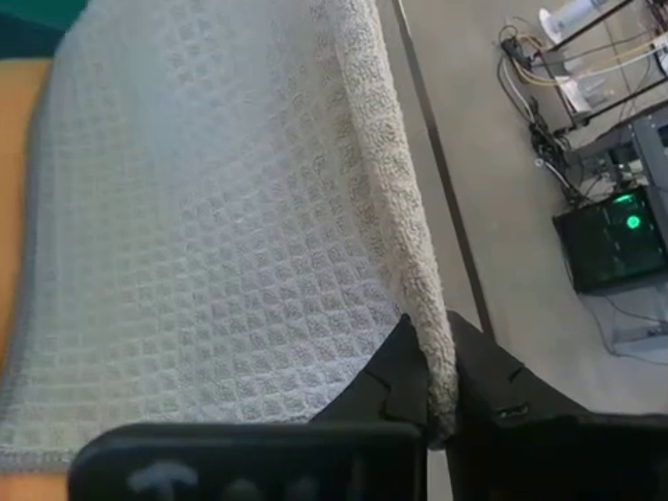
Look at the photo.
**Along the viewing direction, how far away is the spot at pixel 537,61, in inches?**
111 in

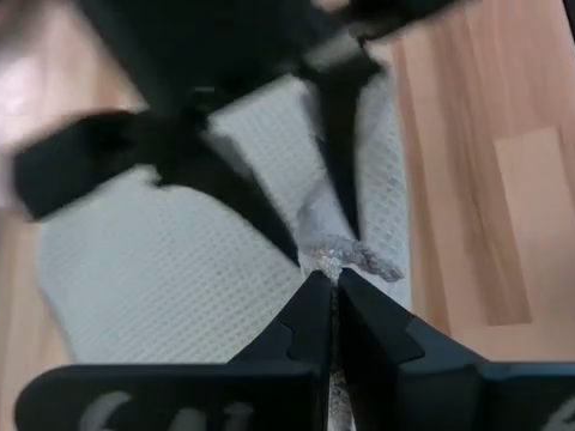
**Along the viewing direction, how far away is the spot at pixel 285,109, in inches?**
12 in

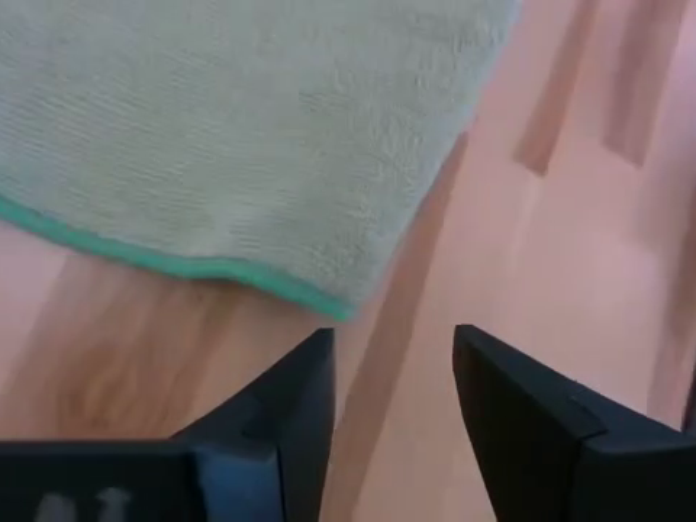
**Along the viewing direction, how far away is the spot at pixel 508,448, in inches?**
3 in

